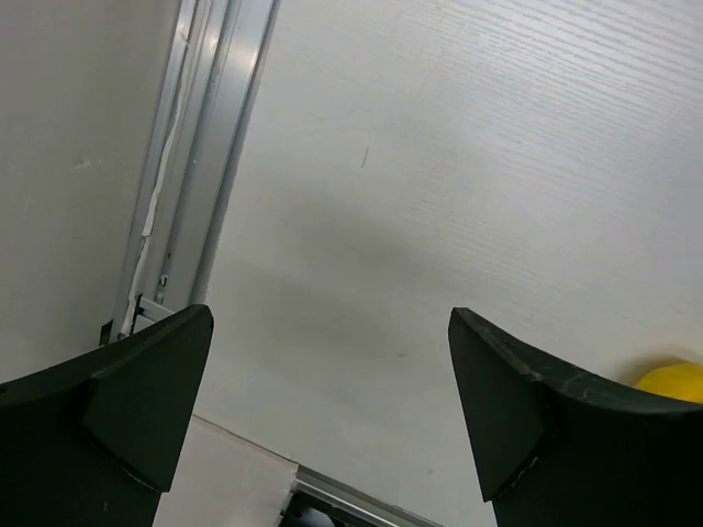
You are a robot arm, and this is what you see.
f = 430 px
the surface at (294,343) minus the surface at (528,462) depth (millimetres)	243
nearest pick (the surface at (545,64), the surface at (439,417))	surface at (545,64)
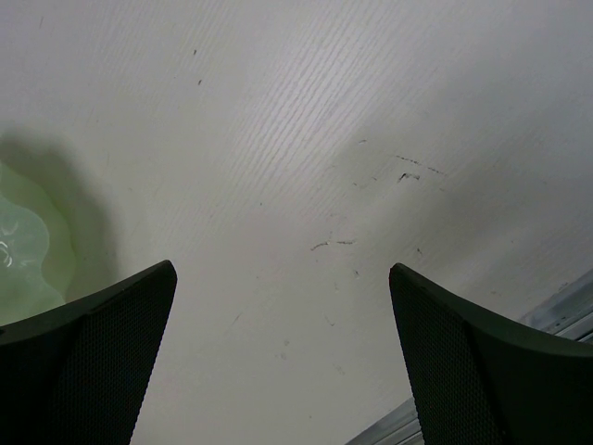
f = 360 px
the surface at (14,311) minus the surface at (319,336) depth (millimetres)	98
nearest pick (the surface at (521,432), the surface at (257,90))	surface at (521,432)
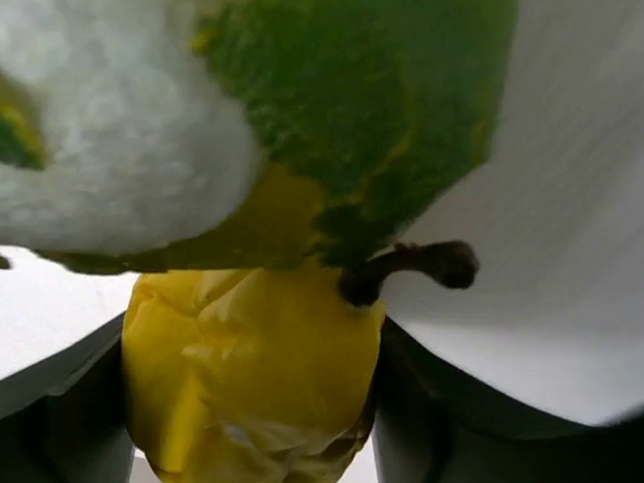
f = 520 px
nearest pick (the surface at (292,313), the surface at (395,330))	surface at (292,313)
